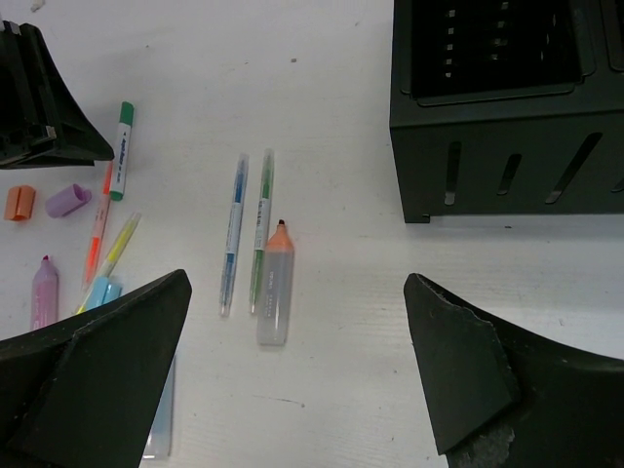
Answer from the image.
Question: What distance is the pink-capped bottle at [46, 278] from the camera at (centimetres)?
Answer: 38.0 cm

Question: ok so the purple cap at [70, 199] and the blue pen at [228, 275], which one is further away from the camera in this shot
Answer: the purple cap

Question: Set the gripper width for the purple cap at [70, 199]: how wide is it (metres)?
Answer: 0.025 m

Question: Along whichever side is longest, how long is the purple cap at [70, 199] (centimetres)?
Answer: 4.6 cm

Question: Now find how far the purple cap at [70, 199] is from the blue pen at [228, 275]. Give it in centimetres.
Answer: 20.7 cm

